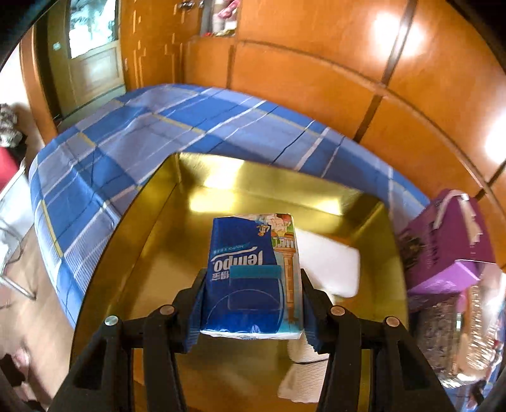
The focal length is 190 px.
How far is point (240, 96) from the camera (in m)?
0.440
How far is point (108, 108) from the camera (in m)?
0.389
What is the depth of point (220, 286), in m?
0.094
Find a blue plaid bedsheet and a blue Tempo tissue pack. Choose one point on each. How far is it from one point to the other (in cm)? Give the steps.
Blue plaid bedsheet: pixel (87, 176), depth ≈ 23.1 cm
Blue Tempo tissue pack: pixel (253, 288), depth ≈ 9.1 cm
Difference across the image ≈ 29.5 cm
Depth difference = 23.1 - 9.1 = 14.0 cm
Distance = √(difference across the image² + depth difference²) = √(29.5² + 14.0²) = 32.7 cm
